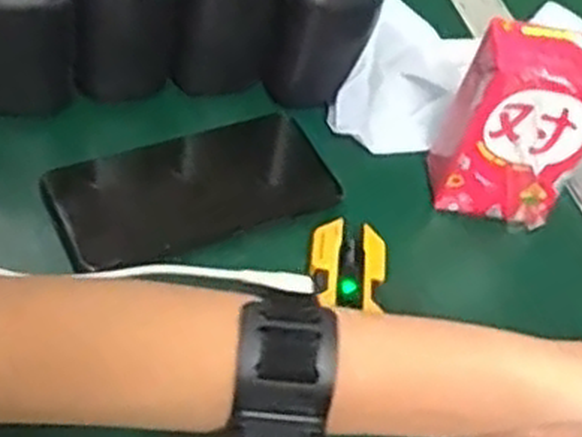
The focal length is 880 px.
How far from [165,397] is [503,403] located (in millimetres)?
121

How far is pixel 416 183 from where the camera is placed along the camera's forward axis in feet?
1.818

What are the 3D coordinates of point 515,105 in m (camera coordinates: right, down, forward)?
(0.112, -0.057, 0.454)

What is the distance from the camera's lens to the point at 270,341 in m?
0.316

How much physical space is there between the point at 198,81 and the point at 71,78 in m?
0.077

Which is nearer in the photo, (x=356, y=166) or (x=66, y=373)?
(x=66, y=373)

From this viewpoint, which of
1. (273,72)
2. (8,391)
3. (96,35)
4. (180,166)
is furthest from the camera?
(180,166)

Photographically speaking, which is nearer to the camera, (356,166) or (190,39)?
(190,39)

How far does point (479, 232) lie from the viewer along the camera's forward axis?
54.5 cm

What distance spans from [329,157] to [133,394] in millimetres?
262

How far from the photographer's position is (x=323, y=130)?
1.791 feet

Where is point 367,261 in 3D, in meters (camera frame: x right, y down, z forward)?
(0.038, 0.021, 0.450)

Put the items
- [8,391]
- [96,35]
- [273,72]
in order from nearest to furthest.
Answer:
[8,391]
[96,35]
[273,72]

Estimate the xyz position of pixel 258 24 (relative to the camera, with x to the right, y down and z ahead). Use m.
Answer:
(-0.019, -0.111, 0.504)

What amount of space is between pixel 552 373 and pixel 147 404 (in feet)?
0.474

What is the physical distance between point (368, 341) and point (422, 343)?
0.062ft

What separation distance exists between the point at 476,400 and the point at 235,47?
0.270 meters

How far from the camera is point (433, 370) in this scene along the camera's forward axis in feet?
1.050

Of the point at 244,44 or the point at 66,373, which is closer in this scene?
the point at 66,373

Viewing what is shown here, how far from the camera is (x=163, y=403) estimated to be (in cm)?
32.4

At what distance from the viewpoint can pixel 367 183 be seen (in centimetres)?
55.5

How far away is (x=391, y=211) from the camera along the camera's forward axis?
556 mm

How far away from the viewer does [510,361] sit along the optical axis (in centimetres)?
31.8
